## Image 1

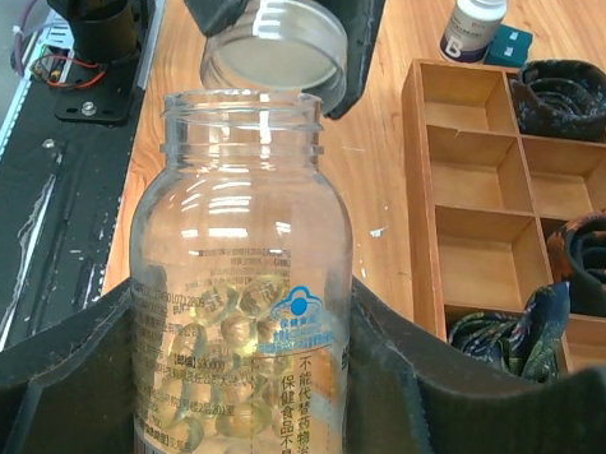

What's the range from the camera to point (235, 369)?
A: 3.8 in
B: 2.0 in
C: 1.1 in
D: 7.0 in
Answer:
A
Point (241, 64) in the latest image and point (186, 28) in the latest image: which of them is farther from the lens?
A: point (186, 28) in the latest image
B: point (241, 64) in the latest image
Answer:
A
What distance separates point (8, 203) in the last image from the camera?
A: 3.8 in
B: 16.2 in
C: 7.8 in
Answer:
B
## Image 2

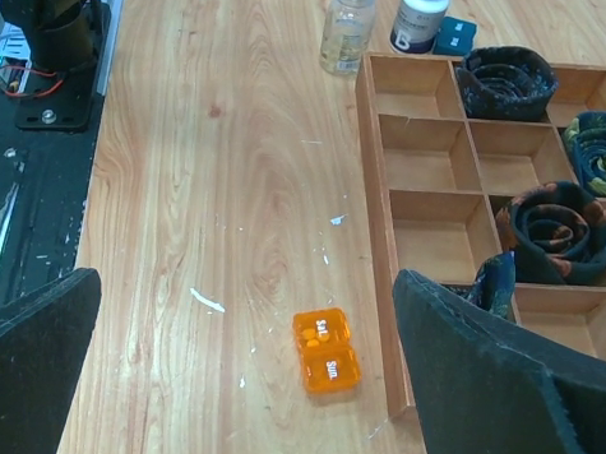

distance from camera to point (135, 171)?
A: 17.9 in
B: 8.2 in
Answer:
A
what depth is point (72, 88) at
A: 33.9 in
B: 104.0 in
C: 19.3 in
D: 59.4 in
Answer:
C
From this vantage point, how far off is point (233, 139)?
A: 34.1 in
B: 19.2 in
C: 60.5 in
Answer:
B
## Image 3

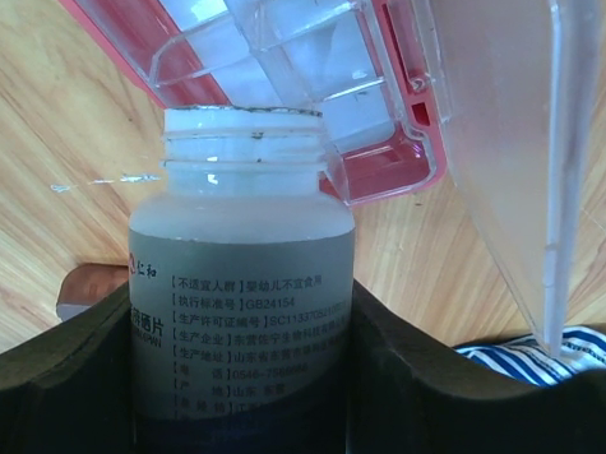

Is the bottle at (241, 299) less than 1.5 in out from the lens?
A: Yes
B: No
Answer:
B
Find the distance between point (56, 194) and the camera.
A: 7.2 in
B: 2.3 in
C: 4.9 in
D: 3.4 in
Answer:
A
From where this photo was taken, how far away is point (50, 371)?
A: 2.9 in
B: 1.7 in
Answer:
A
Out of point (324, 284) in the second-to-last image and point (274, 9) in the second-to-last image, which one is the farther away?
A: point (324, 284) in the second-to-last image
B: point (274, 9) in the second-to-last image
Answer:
B
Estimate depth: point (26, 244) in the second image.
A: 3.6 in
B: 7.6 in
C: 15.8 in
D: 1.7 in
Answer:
C
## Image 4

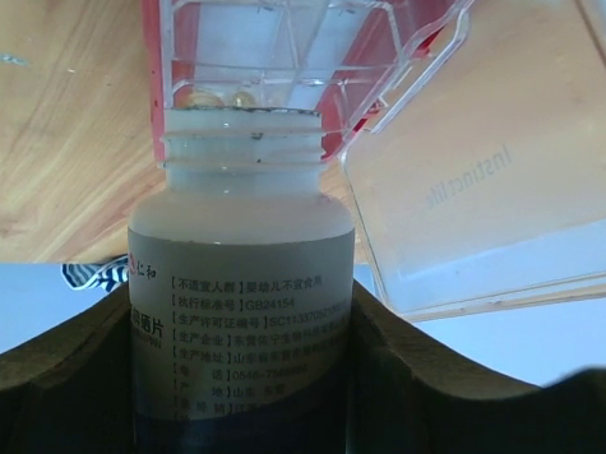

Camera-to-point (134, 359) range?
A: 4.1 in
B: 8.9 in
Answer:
A
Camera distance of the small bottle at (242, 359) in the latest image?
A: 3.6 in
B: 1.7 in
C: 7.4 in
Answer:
A
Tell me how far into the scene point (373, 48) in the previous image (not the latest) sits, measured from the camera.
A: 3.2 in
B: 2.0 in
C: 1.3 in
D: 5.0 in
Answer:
D
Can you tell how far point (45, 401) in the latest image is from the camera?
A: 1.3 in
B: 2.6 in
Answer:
B
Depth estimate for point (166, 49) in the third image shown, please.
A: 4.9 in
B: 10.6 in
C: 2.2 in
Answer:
A
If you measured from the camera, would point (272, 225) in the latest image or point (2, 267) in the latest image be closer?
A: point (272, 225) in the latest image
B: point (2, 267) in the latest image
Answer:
A
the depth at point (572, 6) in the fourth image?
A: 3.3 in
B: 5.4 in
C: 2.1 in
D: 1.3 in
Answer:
A
